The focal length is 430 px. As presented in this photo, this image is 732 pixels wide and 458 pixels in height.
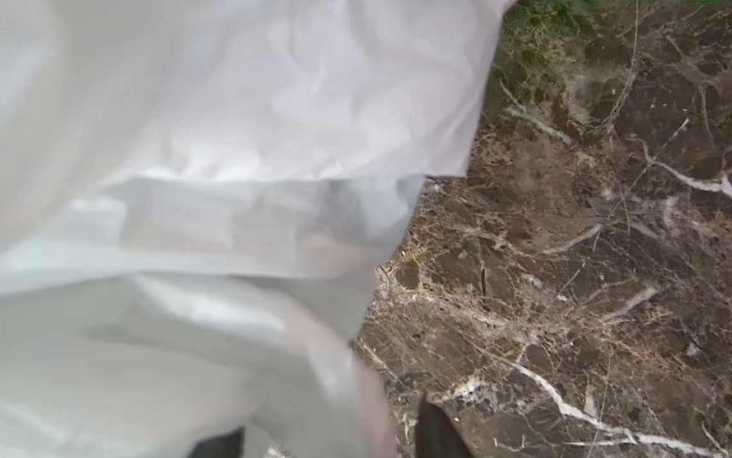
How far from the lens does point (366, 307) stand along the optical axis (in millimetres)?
281

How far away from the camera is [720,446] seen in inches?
12.84

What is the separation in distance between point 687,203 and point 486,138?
141mm

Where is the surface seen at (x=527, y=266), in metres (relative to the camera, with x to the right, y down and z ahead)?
(0.104, 0.021, 0.299)

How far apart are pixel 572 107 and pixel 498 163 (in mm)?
61

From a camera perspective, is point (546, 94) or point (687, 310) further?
point (687, 310)

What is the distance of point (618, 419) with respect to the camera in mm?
315

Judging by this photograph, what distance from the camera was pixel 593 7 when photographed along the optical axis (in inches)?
11.43

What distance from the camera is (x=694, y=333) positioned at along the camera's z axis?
0.32 meters

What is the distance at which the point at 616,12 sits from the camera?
11.52 inches

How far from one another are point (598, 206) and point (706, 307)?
9.7 centimetres

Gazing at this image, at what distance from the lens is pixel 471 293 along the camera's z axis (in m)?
0.29

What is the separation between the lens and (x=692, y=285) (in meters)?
0.32

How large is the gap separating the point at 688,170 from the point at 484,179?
138mm

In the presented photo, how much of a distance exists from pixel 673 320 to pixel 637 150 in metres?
0.11

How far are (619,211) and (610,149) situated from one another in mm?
39

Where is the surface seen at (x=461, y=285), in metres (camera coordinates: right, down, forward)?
(0.060, 0.033, 0.294)

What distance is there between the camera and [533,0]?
0.28 m

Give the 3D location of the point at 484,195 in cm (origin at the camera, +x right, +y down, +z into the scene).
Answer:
(7.6, -2.2, 29.1)
